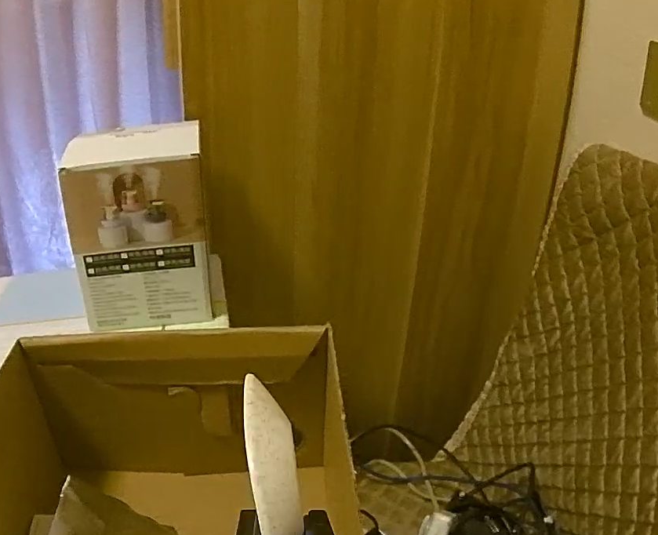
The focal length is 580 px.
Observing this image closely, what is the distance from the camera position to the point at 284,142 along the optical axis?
2.293 feet

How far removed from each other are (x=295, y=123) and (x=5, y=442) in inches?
19.31

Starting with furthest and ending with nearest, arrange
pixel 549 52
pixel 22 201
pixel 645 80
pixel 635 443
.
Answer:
pixel 22 201, pixel 549 52, pixel 645 80, pixel 635 443

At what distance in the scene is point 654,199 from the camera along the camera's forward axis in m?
0.557

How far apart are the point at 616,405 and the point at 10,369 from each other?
0.584m

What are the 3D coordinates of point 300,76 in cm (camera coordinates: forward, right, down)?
(66.5, -2.9, -22.4)

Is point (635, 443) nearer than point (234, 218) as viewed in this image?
Yes

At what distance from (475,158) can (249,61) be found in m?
0.319

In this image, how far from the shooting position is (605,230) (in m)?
0.629

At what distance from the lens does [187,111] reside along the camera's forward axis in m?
0.651

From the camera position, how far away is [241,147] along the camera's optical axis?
68.9cm

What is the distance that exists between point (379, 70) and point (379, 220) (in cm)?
20.0

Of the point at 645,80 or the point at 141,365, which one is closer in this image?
the point at 141,365

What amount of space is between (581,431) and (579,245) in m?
0.220

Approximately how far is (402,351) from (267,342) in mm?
555

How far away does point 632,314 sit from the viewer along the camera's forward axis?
575 mm

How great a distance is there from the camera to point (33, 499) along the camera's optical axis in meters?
0.345

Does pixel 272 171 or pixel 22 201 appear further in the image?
pixel 22 201

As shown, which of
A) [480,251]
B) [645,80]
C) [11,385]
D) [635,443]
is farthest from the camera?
[480,251]

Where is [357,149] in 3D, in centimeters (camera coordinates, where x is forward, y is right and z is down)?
(72.4, 3.6, -14.7)

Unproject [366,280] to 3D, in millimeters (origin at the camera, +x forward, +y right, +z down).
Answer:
(819, 52, 17)

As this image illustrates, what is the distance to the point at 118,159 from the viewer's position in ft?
1.679

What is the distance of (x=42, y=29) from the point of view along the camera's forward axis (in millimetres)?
1269
